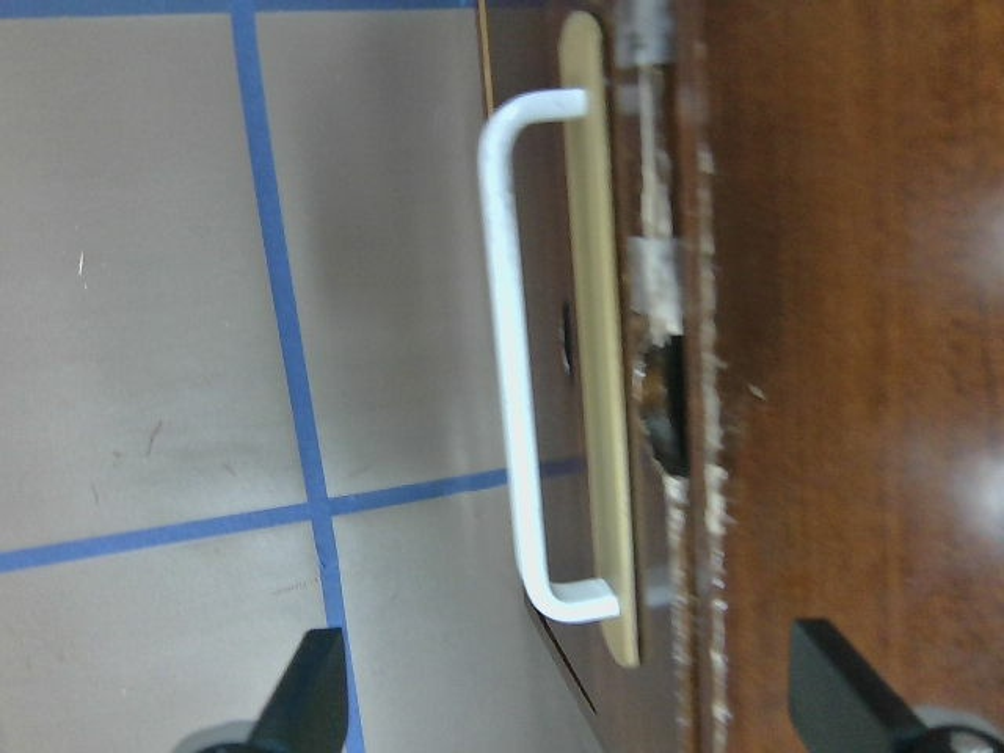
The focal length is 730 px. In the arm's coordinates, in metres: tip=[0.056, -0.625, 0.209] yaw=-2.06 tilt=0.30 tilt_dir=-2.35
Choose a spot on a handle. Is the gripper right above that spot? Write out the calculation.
Handle: pixel (587, 600)
Where the gripper would land: (408, 410)
Gap right in the picture: about 0.034 m
Gap up in the picture: about -0.030 m
Picture right, in the arm's axes = (cos(yaw), sin(yaw)) = (cos(-2.06), sin(-2.06)) = (-0.470, -0.883)
Picture up, in the arm's axes = (-sin(yaw), cos(yaw)) = (0.883, -0.470)
Move = gap right * picture right + gap up * picture up = 0.034 * (-0.470, -0.883) + (-0.030) * (0.883, -0.470) = (-0.042, -0.016) m
New position = tip + move = (0.056, -0.625) + (-0.042, -0.016) = (0.014, -0.641) m
Length of the move = sqrt((-0.042)^2 + (-0.016)^2) = 0.045 m
Lined up (within 0.02 m)? 0.045 >= 0.02, so no
